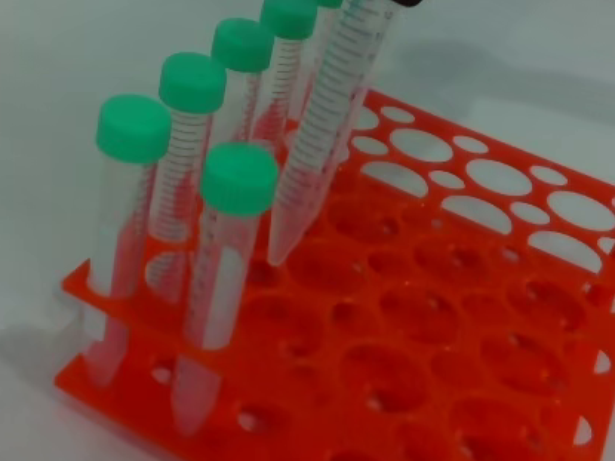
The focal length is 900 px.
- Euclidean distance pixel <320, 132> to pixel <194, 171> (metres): 0.05
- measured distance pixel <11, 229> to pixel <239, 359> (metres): 0.15
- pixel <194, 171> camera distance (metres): 0.30
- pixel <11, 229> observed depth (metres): 0.37
